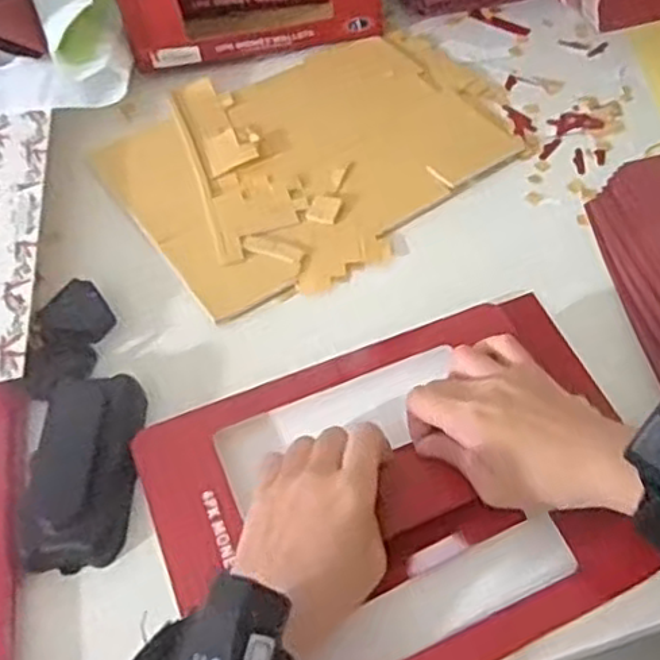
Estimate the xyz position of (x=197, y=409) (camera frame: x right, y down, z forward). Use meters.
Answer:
(-0.072, 0.046, 0.496)

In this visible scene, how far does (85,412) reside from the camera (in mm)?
489

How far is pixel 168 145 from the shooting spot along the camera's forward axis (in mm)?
626

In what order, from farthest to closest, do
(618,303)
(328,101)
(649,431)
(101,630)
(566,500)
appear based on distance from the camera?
(328,101) > (618,303) > (101,630) > (566,500) > (649,431)

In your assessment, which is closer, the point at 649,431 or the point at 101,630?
the point at 649,431

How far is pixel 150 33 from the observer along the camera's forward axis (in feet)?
2.153

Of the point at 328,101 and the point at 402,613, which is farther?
the point at 328,101

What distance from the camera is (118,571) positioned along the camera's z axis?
456 millimetres

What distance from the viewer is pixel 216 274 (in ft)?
1.815

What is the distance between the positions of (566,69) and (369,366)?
33.0cm

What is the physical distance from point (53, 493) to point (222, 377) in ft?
0.355

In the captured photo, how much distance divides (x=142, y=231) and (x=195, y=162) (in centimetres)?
6.7

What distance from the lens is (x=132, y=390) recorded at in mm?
500

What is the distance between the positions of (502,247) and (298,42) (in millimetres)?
268

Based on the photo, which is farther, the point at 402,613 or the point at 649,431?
the point at 402,613

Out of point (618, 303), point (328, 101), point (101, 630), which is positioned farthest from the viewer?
point (328, 101)

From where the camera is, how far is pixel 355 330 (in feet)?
1.739

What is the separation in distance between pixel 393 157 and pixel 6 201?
0.847 ft

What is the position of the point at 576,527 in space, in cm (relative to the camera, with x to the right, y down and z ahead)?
(12.9, 10.2, 40.9)

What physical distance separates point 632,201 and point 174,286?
1.013 feet

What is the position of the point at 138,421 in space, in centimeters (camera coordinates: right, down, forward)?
(-10.4, 5.1, 49.1)

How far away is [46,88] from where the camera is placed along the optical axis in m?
0.634

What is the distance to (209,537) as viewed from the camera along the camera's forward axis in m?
0.441
